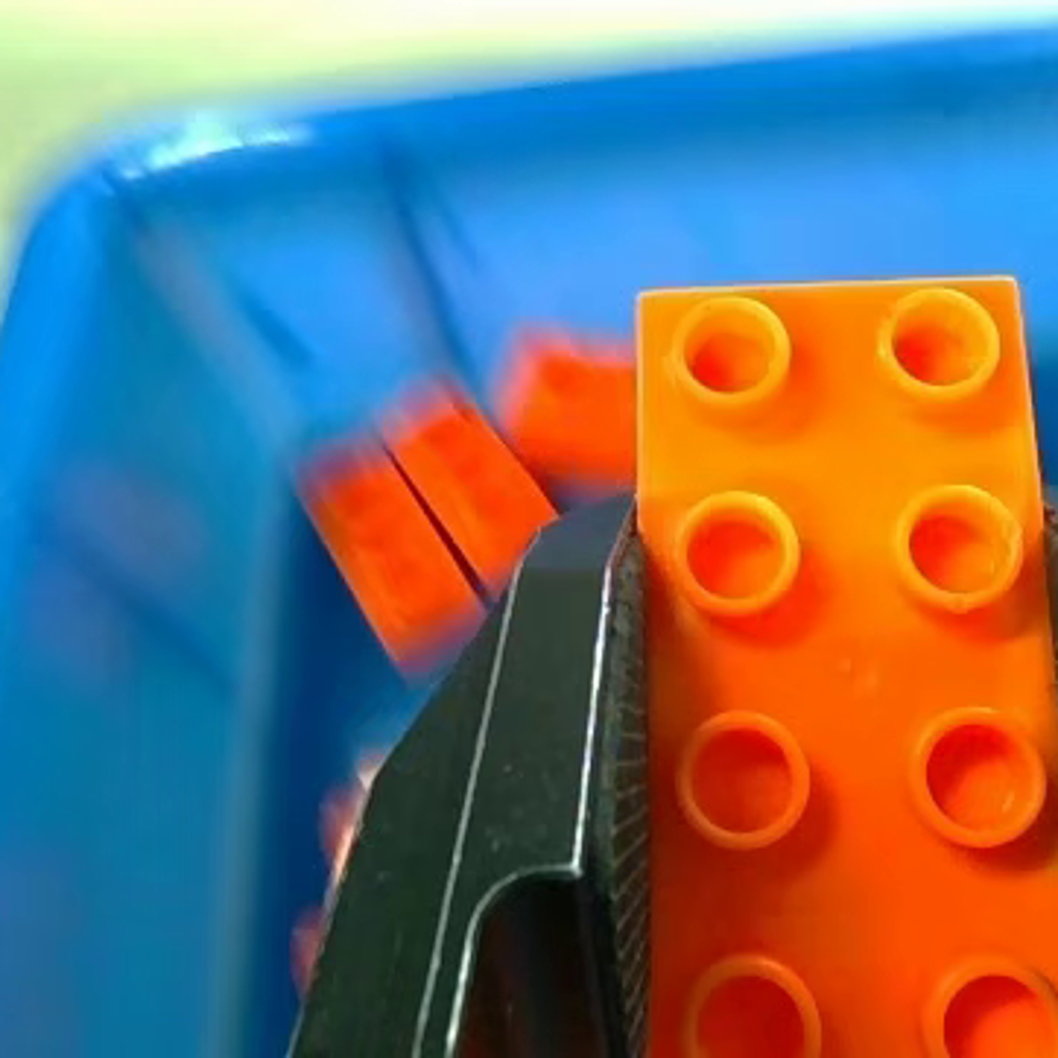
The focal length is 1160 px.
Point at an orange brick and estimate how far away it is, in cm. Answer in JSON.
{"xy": [401, 568], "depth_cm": 16.5}
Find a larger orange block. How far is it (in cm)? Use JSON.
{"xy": [869, 963], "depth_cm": 7.7}
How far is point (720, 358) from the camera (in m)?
0.091
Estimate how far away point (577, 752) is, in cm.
6.3
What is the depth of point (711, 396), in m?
0.087
